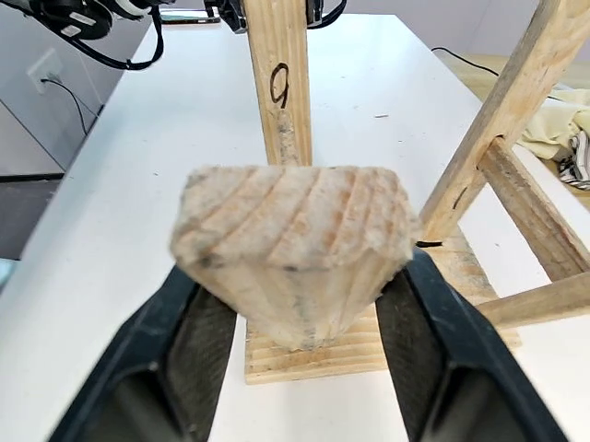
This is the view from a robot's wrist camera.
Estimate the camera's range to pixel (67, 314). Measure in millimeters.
Approx. 253 millimeters

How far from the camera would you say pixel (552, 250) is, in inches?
Approx. 6.0 inches

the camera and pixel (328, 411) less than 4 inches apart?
No

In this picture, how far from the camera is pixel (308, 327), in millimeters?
Approx. 87 millimeters

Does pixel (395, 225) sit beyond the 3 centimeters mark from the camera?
Yes

